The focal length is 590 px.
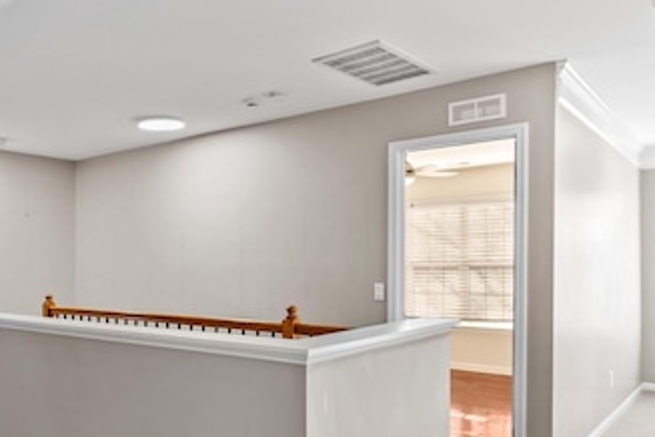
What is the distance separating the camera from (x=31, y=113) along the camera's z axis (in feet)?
14.1

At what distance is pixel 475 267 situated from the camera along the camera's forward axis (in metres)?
7.49

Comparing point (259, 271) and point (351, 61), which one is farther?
point (259, 271)

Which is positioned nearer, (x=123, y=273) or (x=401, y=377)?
(x=401, y=377)

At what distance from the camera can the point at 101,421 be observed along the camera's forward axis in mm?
2215

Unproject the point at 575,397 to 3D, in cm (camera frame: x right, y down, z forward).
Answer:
(159, 119, 397)

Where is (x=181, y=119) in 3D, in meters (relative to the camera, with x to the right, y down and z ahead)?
(-1.20, -0.79, 4.72)

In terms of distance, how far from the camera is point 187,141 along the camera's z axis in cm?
539

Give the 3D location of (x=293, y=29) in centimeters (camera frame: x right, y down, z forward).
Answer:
(-19, -92, 302)

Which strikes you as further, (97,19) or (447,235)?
(447,235)

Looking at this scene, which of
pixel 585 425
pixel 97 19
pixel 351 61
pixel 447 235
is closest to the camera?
pixel 97 19

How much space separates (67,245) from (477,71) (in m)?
4.44

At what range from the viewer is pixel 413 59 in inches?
139

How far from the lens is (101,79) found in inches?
143

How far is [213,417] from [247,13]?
6.08 ft

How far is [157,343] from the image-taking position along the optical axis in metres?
2.07

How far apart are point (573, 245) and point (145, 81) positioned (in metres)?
2.93

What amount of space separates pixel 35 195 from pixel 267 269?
108 inches

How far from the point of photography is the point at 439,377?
2.62 meters

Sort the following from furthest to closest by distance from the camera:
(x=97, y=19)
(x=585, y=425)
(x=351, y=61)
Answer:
(x=585, y=425)
(x=351, y=61)
(x=97, y=19)

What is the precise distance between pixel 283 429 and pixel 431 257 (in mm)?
6200

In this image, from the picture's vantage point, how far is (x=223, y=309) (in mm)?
5022

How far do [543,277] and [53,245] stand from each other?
185 inches
